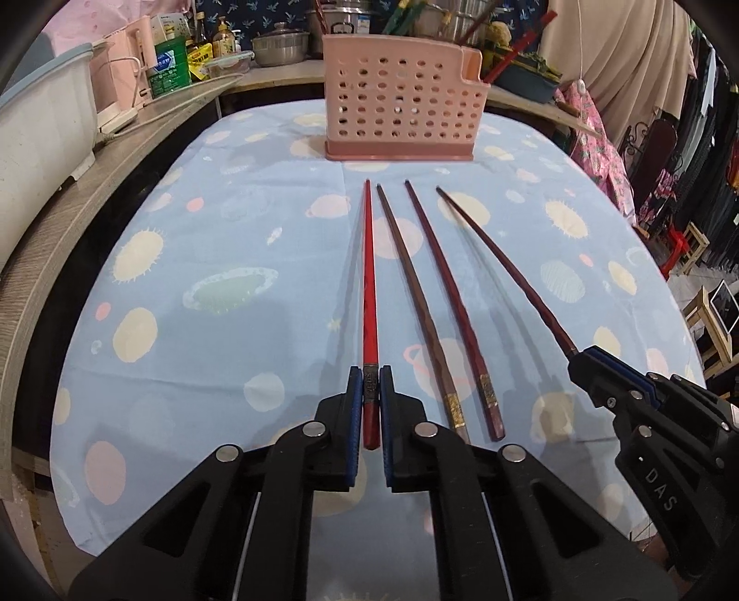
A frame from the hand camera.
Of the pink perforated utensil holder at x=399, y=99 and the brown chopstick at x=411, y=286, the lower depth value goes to the brown chopstick.
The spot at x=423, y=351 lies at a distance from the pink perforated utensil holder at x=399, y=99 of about twenty-five centimetres.
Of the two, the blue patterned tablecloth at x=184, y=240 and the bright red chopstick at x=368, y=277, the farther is the blue patterned tablecloth.
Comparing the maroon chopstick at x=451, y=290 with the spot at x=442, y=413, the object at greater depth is the maroon chopstick at x=451, y=290.
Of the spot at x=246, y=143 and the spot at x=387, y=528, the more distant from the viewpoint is the spot at x=246, y=143.
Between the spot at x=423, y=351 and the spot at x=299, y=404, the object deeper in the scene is the spot at x=423, y=351.
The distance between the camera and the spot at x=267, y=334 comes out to seventeen centimetres.
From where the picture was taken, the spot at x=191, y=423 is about thirteen centimetres away.
